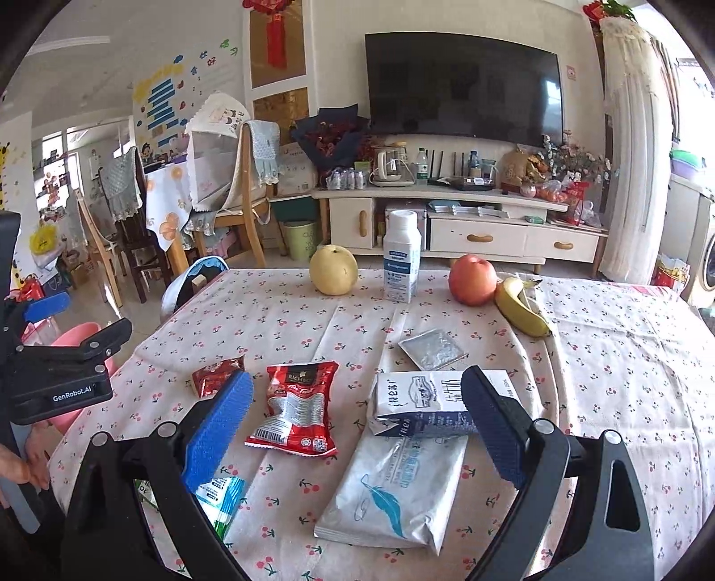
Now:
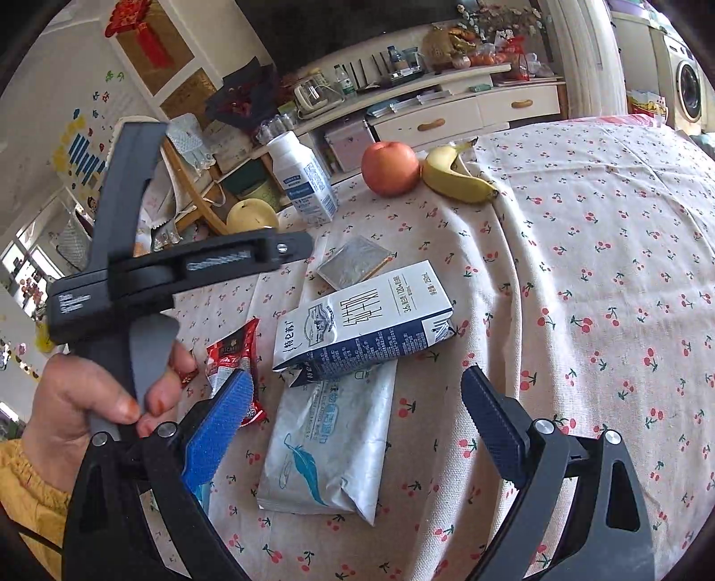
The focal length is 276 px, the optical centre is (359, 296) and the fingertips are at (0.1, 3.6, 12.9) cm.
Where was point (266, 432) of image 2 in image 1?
[336, 468]
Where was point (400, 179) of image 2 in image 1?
[480, 294]
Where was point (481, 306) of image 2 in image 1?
[535, 413]
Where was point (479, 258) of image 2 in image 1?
[532, 378]
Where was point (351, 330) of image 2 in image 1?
[453, 405]
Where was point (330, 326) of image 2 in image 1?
[435, 397]
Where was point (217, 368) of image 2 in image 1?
[285, 392]
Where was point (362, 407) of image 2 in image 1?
[442, 465]
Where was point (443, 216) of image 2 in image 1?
[511, 338]
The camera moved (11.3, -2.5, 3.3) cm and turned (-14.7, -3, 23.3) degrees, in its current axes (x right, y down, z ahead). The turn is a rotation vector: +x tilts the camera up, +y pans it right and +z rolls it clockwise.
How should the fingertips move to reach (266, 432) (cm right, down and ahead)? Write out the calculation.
In image 1: (336, 468)
Lens distortion: too large to triangulate
Depth: about 19.8 cm
Right of the camera: about -7.6 cm
Down from the camera: about 11.3 cm
From the fingertips = (right, down, depth) - fingertips = (-7.6, 11.3, 19.8) - (0.1, 3.6, 12.9) = (-7.7, 7.7, 6.9) cm
Is that point where the fingertips would close? no
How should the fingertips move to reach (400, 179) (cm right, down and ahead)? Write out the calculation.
In image 1: (480, 294)
Lens distortion: too large to triangulate
Depth: about 31.8 cm
Right of the camera: about 5.1 cm
Down from the camera: about -14.4 cm
From the fingertips = (right, down, depth) - fingertips = (5.1, -14.4, 31.8) - (0.1, 3.6, 12.9) = (5.0, -18.0, 18.9) cm
Is that point where the fingertips would close? no
